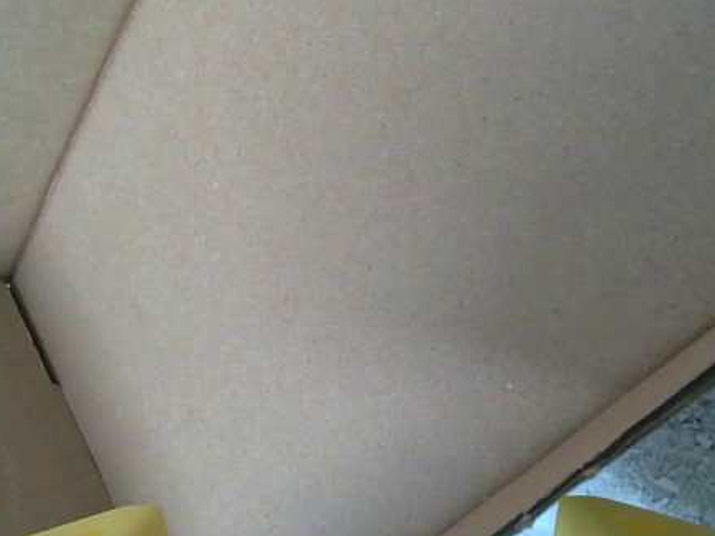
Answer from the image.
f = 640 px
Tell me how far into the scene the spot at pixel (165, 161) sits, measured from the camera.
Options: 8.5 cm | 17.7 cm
17.7 cm
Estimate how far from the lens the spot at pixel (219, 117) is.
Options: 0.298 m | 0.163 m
0.163 m
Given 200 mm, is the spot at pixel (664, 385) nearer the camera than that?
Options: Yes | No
Yes
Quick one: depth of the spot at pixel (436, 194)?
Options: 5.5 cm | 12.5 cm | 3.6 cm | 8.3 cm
12.5 cm
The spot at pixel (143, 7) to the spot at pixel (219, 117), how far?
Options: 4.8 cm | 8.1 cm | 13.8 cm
4.8 cm
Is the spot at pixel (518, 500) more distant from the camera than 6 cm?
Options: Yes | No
Yes
